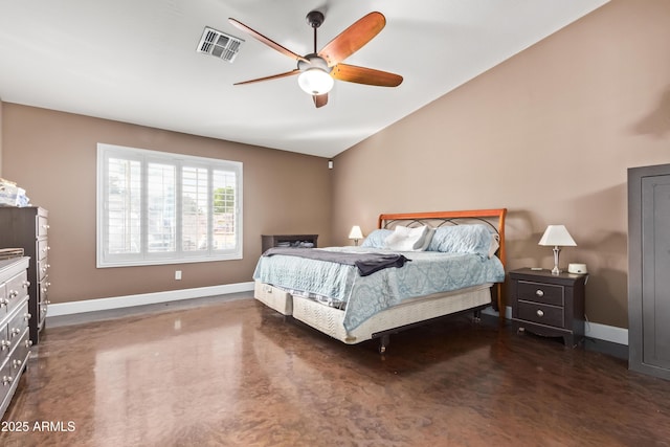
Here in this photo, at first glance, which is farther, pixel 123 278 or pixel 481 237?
pixel 123 278

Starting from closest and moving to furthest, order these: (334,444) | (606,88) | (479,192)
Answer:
(334,444) < (606,88) < (479,192)

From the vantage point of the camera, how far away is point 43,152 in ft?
13.0

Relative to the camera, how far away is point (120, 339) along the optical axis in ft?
10.5

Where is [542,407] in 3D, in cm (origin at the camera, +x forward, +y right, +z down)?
(194, 126, 112)

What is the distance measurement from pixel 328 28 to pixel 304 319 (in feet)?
9.07

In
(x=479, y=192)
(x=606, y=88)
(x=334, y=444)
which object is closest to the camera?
(x=334, y=444)

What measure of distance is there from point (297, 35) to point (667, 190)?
3.16 metres

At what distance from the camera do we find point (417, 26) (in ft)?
10.0

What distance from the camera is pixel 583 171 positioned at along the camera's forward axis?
321 centimetres

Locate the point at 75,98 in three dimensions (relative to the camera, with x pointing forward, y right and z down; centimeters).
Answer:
(374, -303, -146)

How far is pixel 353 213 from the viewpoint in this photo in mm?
6148

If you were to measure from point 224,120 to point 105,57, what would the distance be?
170cm

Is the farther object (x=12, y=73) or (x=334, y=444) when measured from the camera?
(x=12, y=73)

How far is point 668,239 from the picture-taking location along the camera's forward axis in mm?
2311

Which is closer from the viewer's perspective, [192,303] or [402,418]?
[402,418]

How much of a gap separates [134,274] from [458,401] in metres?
4.45

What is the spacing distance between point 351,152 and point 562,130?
3.55 metres

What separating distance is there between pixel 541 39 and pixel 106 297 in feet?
20.5

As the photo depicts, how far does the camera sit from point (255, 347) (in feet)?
9.78

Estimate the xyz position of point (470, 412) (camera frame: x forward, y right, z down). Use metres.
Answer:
(1.90, 0.80, 1.12)

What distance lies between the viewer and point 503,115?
3.89 metres

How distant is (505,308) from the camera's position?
3842mm
